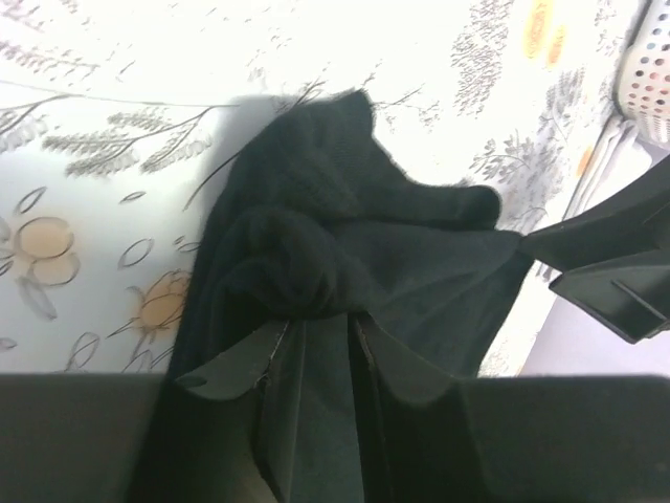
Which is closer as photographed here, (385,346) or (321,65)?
(385,346)

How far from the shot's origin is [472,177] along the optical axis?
0.793ft

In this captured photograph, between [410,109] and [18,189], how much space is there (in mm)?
139

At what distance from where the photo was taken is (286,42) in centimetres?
11.3

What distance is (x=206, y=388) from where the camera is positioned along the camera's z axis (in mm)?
65

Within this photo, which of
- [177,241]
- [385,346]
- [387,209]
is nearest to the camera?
[385,346]

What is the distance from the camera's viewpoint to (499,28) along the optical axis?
0.20 metres

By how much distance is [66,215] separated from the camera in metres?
0.09

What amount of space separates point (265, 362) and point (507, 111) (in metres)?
0.22

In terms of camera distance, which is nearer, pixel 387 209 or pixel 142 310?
pixel 142 310

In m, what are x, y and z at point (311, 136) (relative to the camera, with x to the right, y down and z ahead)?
(-0.005, -0.037, 0.127)

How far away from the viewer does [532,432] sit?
0.03 metres

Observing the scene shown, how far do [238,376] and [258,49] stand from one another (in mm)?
84

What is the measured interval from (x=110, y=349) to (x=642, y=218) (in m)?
0.31

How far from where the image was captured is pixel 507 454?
0.03 meters

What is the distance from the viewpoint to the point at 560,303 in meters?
0.71

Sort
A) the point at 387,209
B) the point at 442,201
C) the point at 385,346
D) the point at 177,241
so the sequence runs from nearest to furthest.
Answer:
the point at 385,346
the point at 177,241
the point at 387,209
the point at 442,201

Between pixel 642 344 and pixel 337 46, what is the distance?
749 millimetres

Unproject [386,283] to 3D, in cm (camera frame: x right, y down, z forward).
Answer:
(2.7, 1.3, 18.4)

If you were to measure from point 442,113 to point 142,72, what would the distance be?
0.14 m

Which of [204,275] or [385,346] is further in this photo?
[204,275]

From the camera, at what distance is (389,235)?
0.18 meters

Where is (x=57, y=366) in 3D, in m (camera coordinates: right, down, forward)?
(-0.068, 0.028, 0.103)
